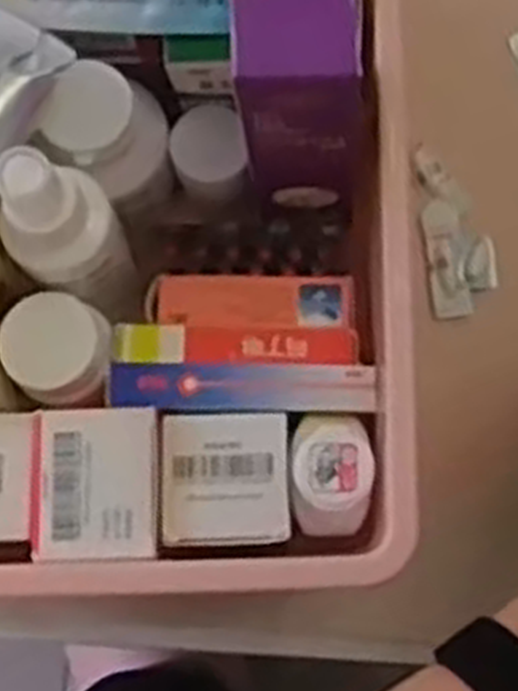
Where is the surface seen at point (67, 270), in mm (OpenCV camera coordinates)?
(-71, -28, 440)

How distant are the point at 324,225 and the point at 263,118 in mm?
101

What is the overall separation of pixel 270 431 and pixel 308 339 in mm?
42

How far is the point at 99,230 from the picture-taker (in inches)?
17.31

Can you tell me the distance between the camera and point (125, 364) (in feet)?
1.457

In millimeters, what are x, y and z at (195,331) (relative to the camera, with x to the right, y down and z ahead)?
(-25, -6, 460)

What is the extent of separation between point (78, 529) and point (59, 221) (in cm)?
10.7

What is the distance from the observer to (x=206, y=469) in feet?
1.403

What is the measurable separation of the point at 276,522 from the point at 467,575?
20.3 centimetres

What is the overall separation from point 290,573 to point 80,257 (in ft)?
0.453

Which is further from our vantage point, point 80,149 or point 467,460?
point 467,460

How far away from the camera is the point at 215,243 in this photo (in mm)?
489

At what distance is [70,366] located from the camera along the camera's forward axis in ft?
1.451

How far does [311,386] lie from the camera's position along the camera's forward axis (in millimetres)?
441

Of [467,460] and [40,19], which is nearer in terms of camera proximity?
[40,19]

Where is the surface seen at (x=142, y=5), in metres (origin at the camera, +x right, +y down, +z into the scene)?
(-0.045, -0.130, 0.444)

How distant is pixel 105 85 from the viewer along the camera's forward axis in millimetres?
453

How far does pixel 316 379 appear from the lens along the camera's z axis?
17.36 inches

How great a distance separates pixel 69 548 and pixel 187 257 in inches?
5.21

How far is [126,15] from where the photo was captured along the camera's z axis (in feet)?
1.463
